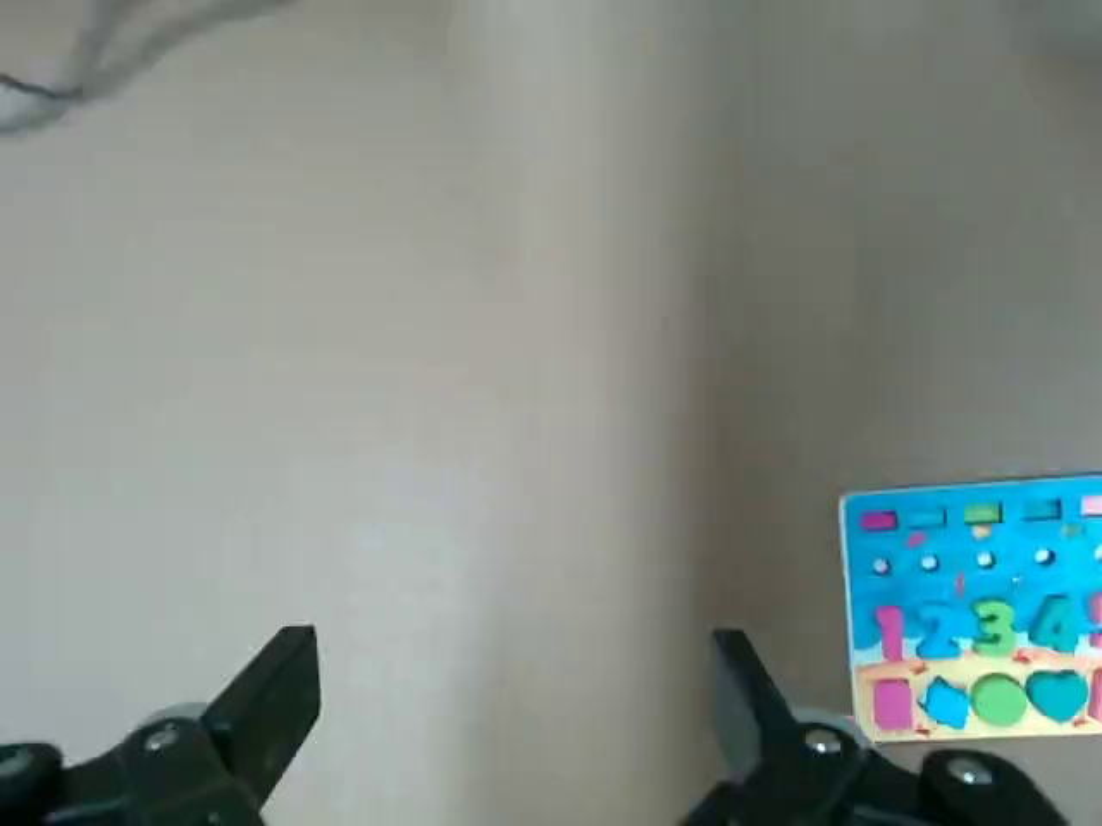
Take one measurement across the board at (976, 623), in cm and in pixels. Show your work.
Real size ~ 17.8 cm
Edges: (968, 484), (983, 738)
Size in pixels = sqrt((983 - 968)**2 + (738 - 484)**2) = 254 px
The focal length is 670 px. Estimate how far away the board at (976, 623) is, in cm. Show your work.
Distance = focal length * real size / size in pixels = 670 * 17.8 / 254 = 47.0 cm
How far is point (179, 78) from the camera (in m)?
0.51
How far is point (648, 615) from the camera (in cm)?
48.5
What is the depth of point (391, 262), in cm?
49.6
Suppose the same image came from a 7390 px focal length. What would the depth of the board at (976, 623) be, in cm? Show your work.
Distance = focal length * real size / size in pixels = 7390 * 17.8 / 254 = 517.9 cm
